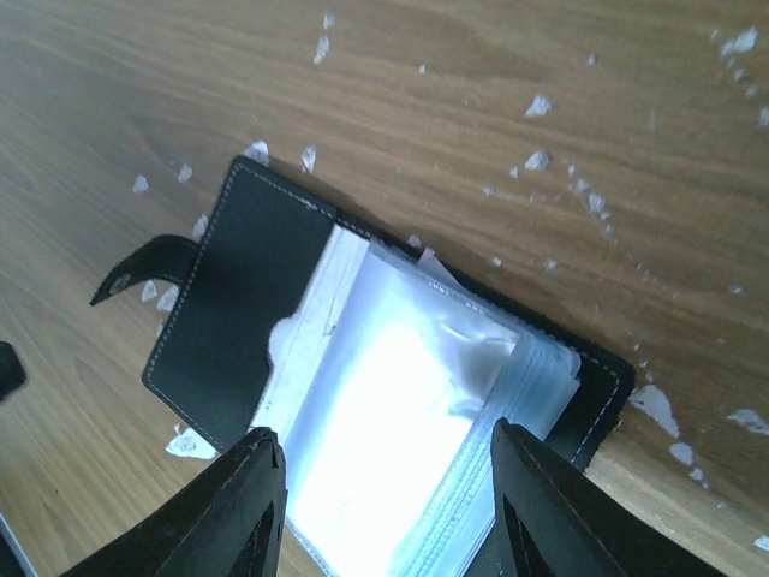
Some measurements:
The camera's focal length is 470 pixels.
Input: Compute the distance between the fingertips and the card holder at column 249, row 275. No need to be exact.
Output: 4 inches
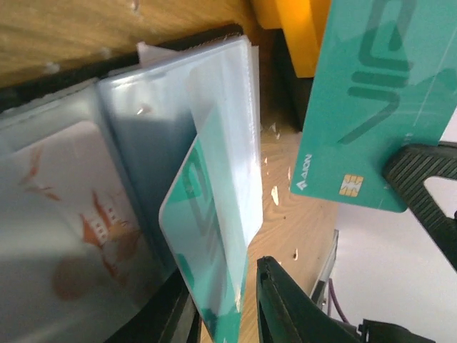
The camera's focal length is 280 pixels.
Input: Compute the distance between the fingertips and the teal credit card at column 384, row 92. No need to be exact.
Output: 4 inches
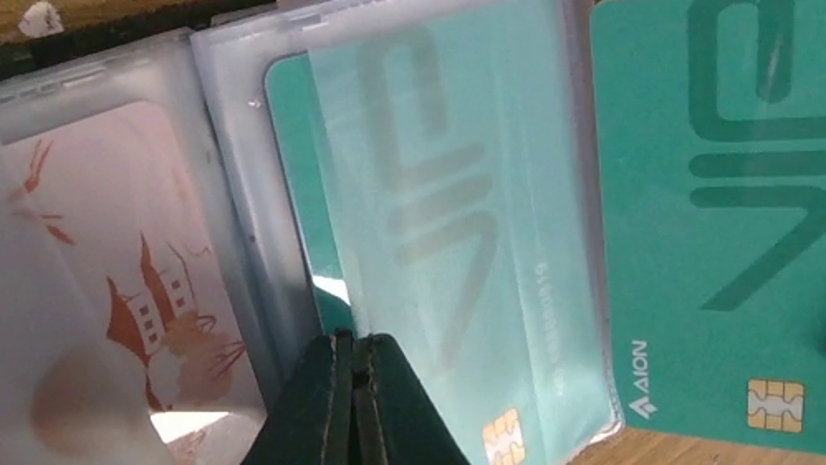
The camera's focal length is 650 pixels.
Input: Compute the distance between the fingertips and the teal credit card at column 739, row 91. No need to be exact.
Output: 3 inches
